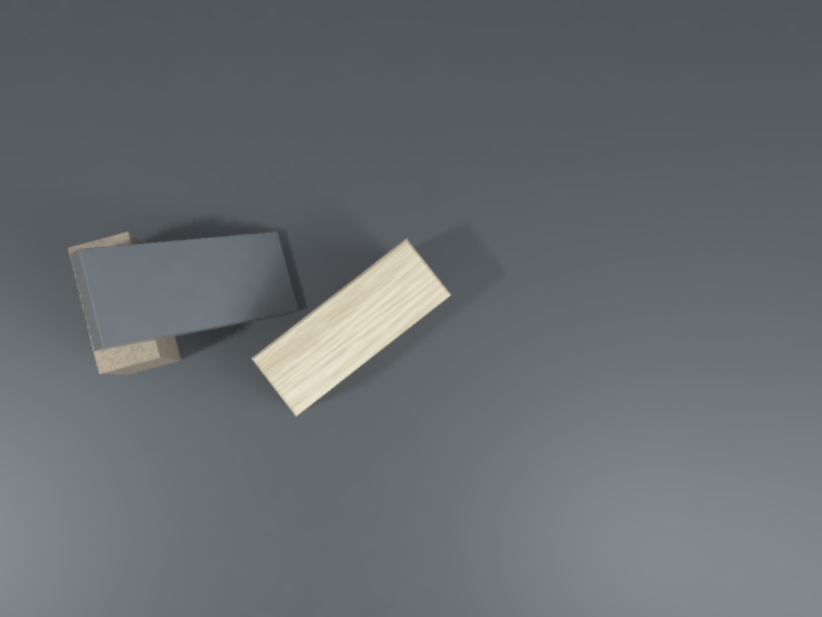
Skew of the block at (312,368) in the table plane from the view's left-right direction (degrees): 38
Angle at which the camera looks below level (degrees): 82
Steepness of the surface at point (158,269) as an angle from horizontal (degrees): 43
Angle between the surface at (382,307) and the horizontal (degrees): 0
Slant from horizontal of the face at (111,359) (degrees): 0
